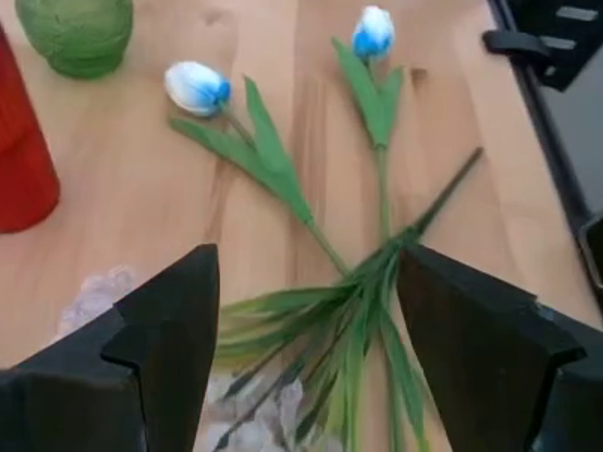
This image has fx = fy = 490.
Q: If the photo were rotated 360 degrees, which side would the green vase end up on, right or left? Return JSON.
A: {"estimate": "left"}
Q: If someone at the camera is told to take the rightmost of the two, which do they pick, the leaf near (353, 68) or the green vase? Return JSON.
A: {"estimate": "the leaf"}
